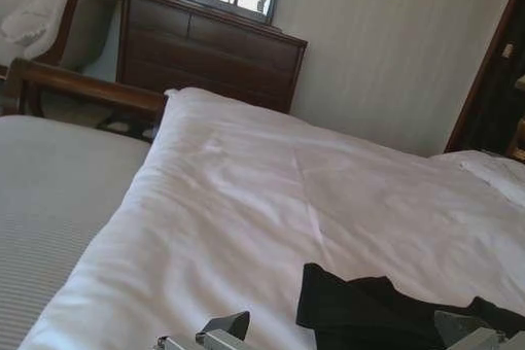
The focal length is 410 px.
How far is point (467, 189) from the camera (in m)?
1.241
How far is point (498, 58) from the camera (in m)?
3.328
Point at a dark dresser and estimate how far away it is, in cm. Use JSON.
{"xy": [178, 43], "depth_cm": 257.5}
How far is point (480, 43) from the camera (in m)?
3.409
